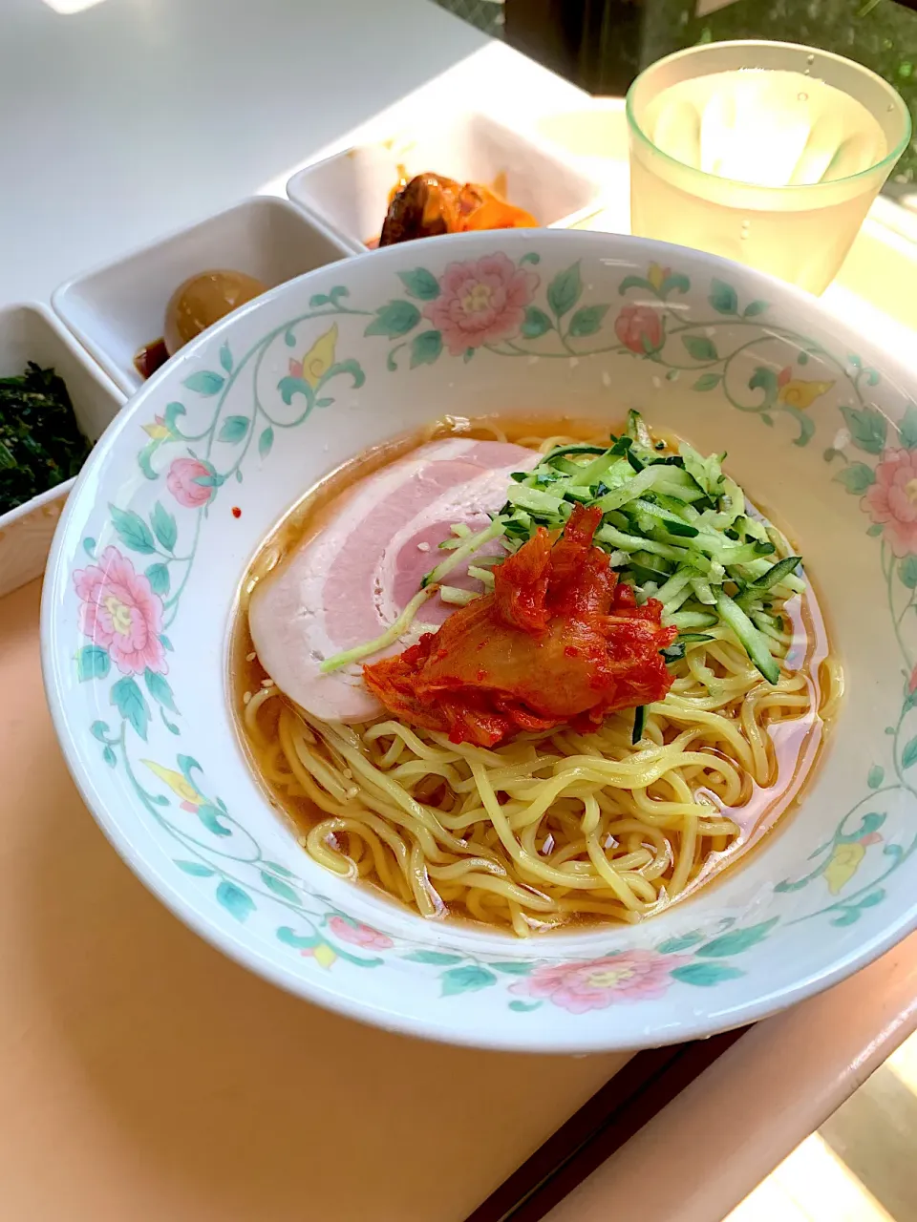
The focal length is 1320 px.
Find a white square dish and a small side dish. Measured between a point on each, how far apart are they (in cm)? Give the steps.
White square dish: pixel (453, 158), depth ≈ 45.6 cm
Small side dish: pixel (448, 209), depth ≈ 40.9 cm
Offset across the image ≈ 3.2 cm
Depth offset = 45.6 − 40.9 = 4.7 cm
Straight-line distance = √(offset across the image² + depth offset²) = √(3.2² + 4.7²) = 5.7 cm
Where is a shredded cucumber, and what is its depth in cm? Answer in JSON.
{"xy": [646, 539], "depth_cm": 33.2}
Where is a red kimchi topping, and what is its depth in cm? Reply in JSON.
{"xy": [535, 648], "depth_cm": 30.6}
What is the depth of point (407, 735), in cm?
33.0
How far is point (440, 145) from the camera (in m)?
0.454
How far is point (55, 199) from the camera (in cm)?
47.9
